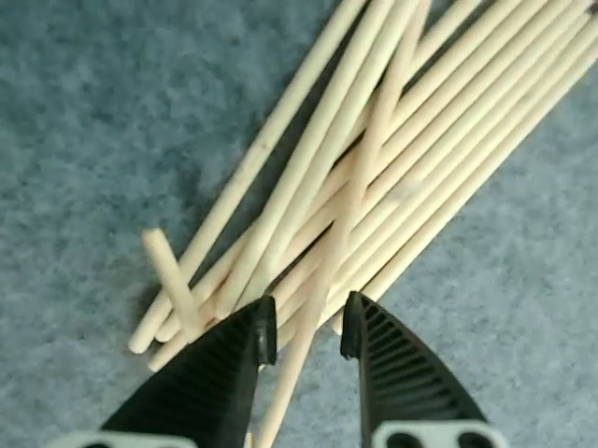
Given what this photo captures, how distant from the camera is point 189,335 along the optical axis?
11.7 cm

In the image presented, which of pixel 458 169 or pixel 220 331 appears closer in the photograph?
pixel 220 331

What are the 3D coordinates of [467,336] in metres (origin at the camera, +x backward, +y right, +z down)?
(-0.162, 0.061, 0.043)

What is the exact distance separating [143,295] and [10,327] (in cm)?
3.3

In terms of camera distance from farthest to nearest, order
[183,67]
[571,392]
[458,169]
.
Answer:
[571,392] → [458,169] → [183,67]

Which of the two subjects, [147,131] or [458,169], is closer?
[147,131]

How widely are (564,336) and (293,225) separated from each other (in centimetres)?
13.6

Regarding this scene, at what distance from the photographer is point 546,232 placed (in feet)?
0.515

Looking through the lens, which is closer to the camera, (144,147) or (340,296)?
(144,147)

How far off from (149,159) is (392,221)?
2.83 inches

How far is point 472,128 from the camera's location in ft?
0.424

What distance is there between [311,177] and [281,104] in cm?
2.1

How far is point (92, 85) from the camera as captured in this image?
0.322 ft

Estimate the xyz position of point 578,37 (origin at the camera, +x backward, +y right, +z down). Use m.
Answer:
(-0.133, 0.085, -0.059)

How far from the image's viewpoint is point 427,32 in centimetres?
11.9

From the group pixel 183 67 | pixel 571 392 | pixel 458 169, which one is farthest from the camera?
pixel 571 392

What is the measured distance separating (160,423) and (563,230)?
0.497 feet

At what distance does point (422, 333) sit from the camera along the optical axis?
0.155m

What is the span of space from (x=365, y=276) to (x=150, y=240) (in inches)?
2.55

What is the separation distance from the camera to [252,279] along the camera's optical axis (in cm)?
12.3

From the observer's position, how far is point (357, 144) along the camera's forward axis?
4.84 inches

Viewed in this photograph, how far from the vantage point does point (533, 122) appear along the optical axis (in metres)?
0.139

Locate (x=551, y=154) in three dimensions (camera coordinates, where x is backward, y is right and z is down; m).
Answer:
(-0.146, 0.083, -0.024)
